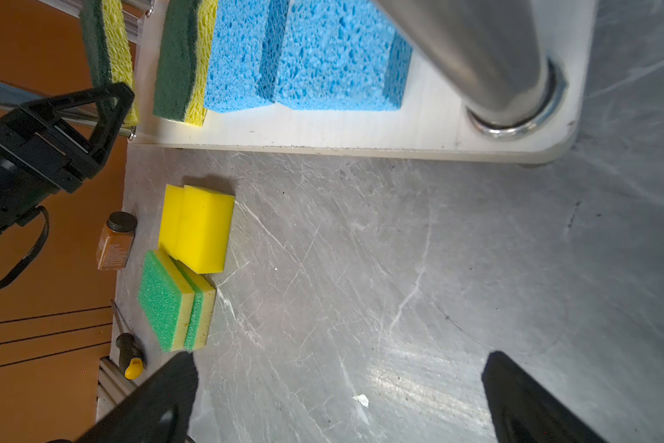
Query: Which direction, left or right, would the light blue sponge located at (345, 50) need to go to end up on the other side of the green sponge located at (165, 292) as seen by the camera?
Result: left
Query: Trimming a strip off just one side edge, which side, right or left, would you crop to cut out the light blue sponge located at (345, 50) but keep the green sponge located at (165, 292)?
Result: right
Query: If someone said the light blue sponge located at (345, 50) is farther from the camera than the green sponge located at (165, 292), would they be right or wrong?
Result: wrong
